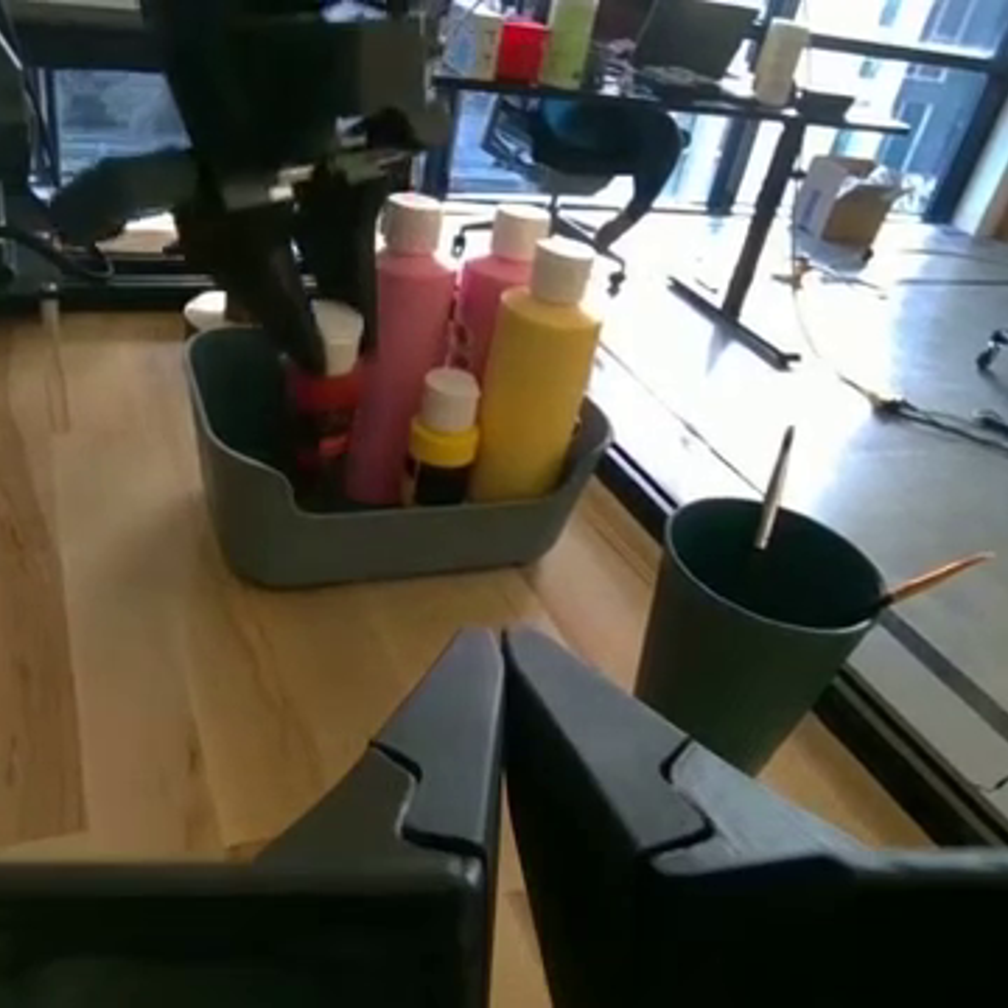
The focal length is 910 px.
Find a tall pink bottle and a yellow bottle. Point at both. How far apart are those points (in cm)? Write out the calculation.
Tall pink bottle: pixel (410, 320), depth ~ 43.8 cm
Yellow bottle: pixel (547, 365), depth ~ 42.3 cm
Offset across the image ~ 6.8 cm
Depth offset = 43.8 - 42.3 = 1.5 cm
Total distance = sqrt(offset across the image**2 + depth offset**2) = sqrt(6.8**2 + 1.5**2) = 7.0 cm
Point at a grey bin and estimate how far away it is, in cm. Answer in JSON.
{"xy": [351, 519], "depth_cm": 41.6}
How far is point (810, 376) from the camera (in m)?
3.02
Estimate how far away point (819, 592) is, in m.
0.36
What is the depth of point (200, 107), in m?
0.35
